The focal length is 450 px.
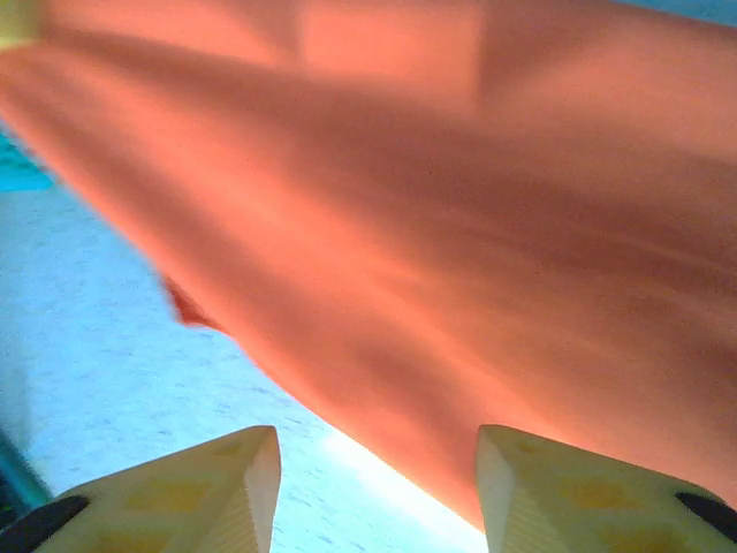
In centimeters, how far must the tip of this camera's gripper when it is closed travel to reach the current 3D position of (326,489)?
17.1

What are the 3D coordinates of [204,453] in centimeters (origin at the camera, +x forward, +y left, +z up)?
(7.8, 2.9, -3.0)

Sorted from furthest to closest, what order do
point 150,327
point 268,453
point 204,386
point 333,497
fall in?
point 150,327 > point 204,386 > point 333,497 > point 268,453

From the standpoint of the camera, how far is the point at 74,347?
358mm

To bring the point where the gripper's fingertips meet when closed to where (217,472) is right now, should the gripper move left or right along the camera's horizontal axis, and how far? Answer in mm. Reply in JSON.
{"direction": "left", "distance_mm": 26}

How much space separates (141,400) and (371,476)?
0.604 ft

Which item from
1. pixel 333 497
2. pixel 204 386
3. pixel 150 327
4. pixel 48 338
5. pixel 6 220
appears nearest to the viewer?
pixel 333 497

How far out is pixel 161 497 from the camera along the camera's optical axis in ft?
0.23

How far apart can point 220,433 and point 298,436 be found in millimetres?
60

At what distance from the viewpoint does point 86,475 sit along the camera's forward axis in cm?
34.0

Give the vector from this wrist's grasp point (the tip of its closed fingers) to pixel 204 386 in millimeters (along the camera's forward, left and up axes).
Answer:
(197, 108, -33)

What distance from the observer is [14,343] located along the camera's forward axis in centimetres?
40.2

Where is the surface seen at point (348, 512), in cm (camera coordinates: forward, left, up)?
(23.7, 1.2, -12.2)

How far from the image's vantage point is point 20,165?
34.5 centimetres

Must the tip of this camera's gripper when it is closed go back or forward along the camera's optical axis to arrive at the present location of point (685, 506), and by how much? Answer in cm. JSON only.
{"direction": "back", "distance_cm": 3.4}

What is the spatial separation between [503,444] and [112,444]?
34.0 cm

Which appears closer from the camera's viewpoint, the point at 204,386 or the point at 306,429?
the point at 306,429

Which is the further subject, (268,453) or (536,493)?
(268,453)

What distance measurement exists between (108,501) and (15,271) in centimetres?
45.3

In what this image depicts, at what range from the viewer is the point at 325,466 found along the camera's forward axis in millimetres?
245

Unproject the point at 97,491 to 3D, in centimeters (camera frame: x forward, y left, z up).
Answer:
(6.5, 4.0, -3.1)

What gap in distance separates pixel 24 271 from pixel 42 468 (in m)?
0.17

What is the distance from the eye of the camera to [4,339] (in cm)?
41.1

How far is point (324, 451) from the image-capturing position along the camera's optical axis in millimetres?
246

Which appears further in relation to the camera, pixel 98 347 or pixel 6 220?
pixel 6 220

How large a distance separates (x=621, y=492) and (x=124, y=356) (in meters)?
0.34

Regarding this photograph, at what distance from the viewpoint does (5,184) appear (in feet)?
1.14
